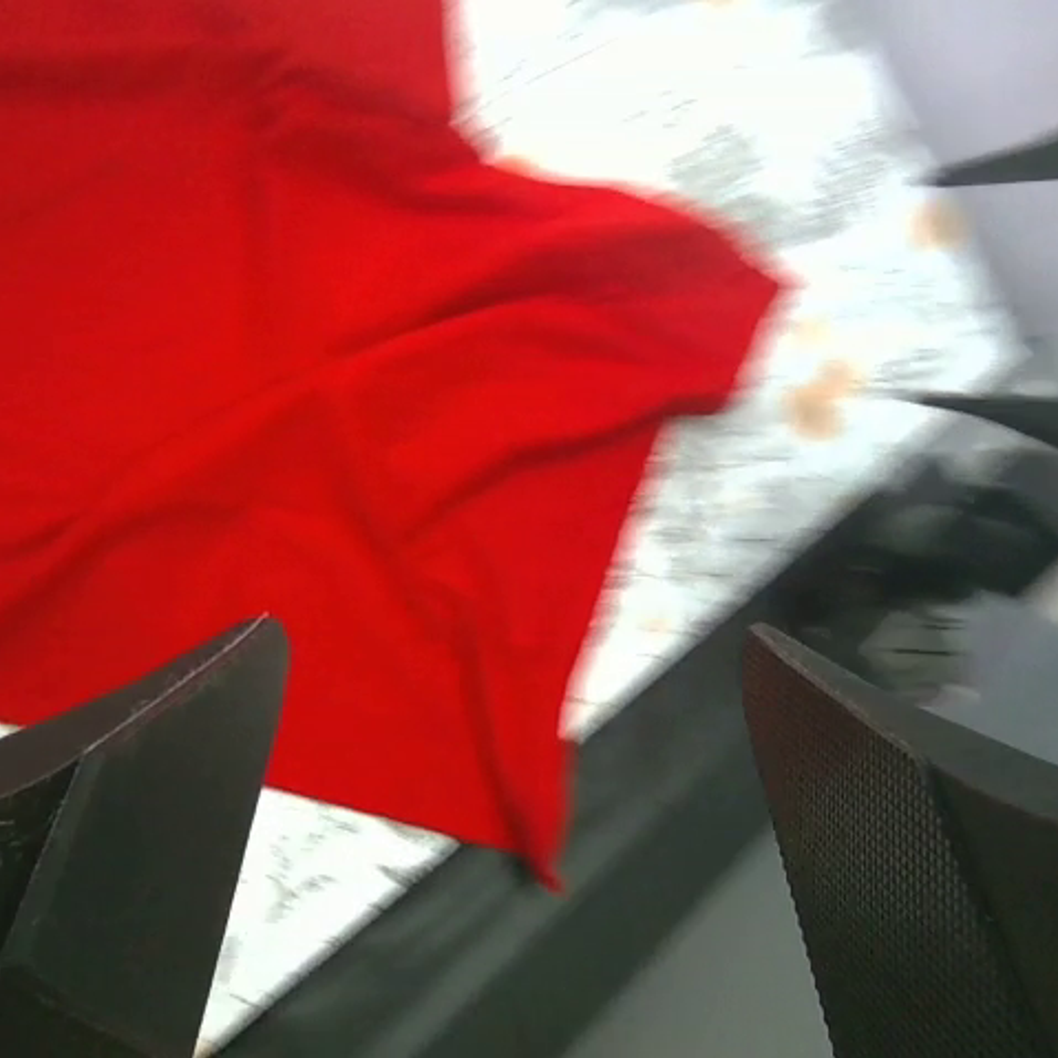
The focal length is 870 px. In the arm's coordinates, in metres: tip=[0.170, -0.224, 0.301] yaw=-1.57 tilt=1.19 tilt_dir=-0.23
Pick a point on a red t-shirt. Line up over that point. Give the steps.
Red t-shirt: pixel (204, 343)
Where the gripper would land: (205, 713)
Gap right in the picture: about -0.018 m
Gap up in the picture: about 0.168 m
Picture right, in the arm's axes = (cos(yaw), sin(yaw)) = (cos(-1.57), sin(-1.57)) = (0.001, -1.000)
Picture up, in the arm's axes = (-sin(yaw), cos(yaw)) = (1.000, 0.001)
Move = gap right * picture right + gap up * picture up = -0.018 * (0.001, -1.000) + 0.168 * (1.000, 0.001) = (0.168, 0.018) m
New position = tip + move = (0.170, -0.224) + (0.168, 0.018) = (0.338, -0.206) m
Distance to move = sqrt(0.168^2 + 0.018^2) = 0.169 m
Lined up before the move (within 0.02 m)? 0.169 >= 0.02, so no
